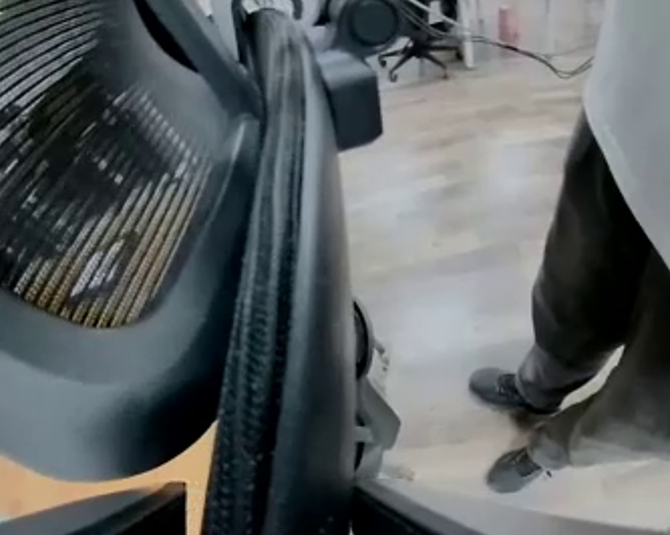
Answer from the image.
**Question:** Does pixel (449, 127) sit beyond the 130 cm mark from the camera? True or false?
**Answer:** True

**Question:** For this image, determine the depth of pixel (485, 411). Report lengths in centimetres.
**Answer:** 90.1

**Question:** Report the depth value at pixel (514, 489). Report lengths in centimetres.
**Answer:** 71.6

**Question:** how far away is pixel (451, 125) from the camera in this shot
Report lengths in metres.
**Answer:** 1.796

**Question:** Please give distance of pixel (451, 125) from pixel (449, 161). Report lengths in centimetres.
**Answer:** 35.4

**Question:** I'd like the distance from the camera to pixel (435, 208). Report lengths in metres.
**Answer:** 1.451

